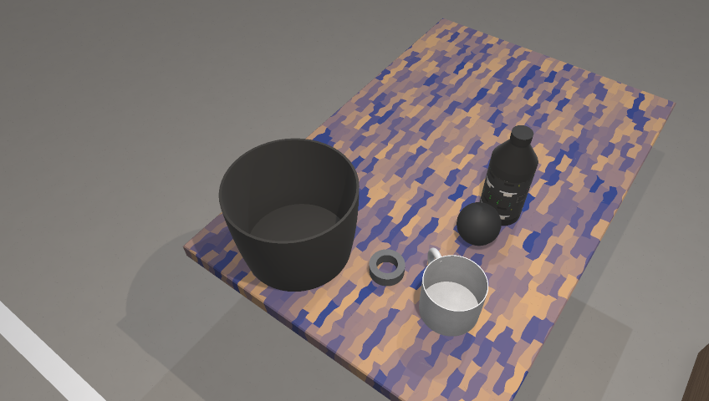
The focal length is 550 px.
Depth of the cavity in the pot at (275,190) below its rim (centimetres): 13.3
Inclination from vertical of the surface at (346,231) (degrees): 3
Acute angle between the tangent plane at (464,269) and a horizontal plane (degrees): 90
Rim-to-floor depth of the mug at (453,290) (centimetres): 6.6
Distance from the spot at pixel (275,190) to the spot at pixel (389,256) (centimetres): 21.1
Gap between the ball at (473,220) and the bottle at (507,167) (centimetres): 0.5
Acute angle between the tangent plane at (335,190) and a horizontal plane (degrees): 84
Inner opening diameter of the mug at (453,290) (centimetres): 8.4
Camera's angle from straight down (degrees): 40
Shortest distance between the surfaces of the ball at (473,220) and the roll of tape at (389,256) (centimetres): 9.6
